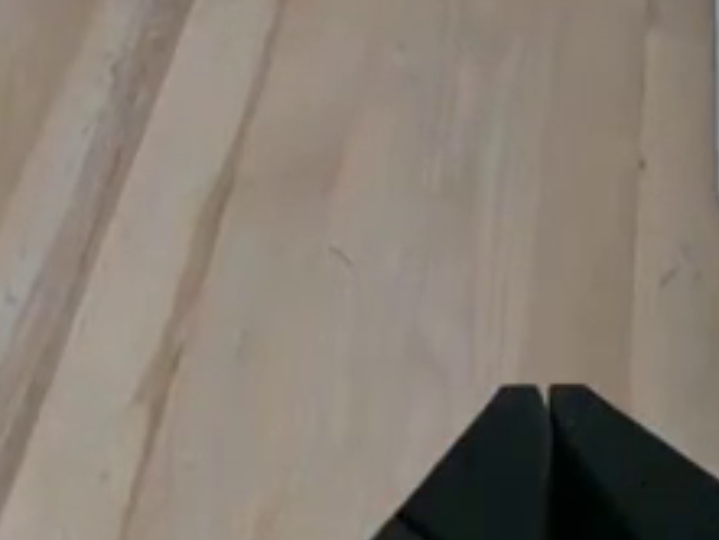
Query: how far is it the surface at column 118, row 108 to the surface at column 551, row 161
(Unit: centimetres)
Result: 21.1 centimeters.
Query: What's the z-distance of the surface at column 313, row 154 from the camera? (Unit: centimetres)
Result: 50.7 centimeters.
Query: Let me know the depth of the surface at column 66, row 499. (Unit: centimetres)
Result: 41.5 centimeters.
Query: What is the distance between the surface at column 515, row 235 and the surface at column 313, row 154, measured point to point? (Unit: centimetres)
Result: 10.4 centimeters.
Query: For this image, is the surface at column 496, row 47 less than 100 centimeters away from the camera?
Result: Yes.
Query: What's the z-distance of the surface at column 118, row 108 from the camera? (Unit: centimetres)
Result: 51.7 centimeters.
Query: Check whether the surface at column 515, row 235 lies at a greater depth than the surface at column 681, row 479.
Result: Yes.
